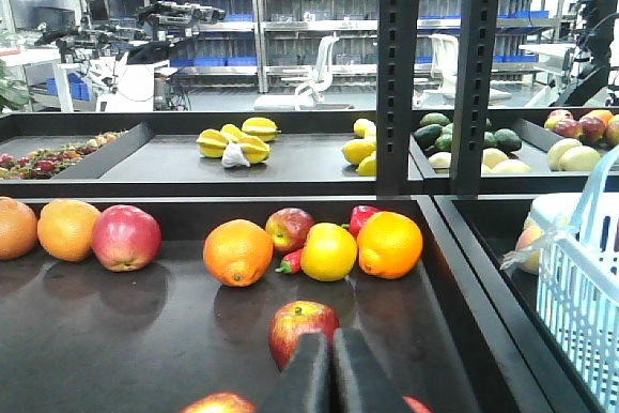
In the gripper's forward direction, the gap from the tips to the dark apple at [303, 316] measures 35.0 centimeters.
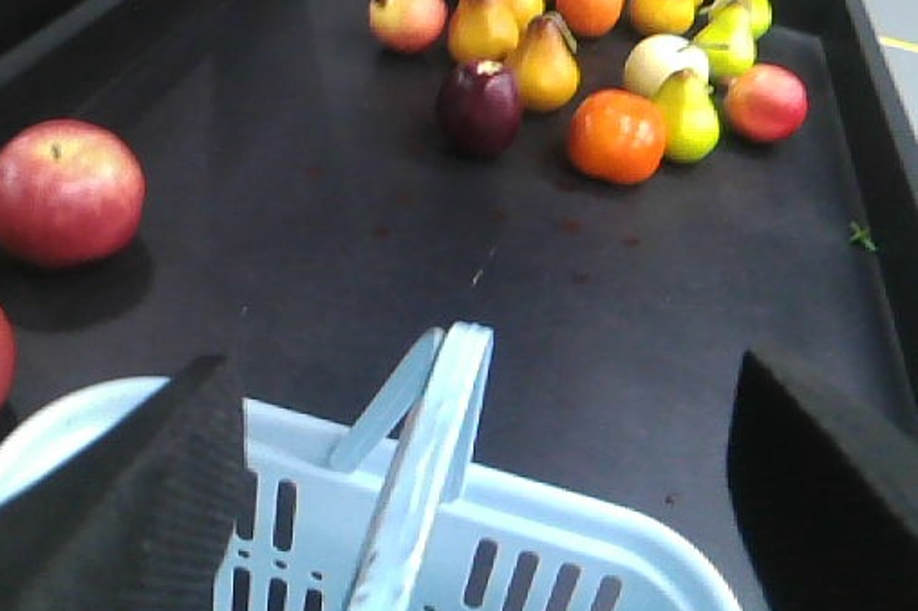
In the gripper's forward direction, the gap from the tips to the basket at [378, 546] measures 5.9 centimeters.
